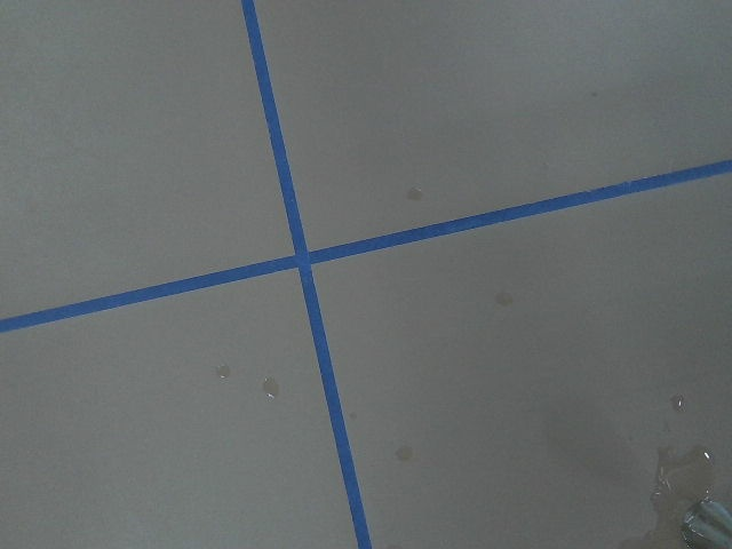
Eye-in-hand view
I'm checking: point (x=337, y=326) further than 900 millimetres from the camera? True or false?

False

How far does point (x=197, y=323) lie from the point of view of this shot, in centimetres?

That's 42.1 centimetres.

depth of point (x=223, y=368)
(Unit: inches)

It's roughly 16.5 inches from the lens.

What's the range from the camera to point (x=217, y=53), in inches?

I'd say 17.0 inches.

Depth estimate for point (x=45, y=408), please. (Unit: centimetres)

The depth is 41.7 centimetres.

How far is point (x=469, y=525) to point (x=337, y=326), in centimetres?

Approximately 18.5 centimetres.

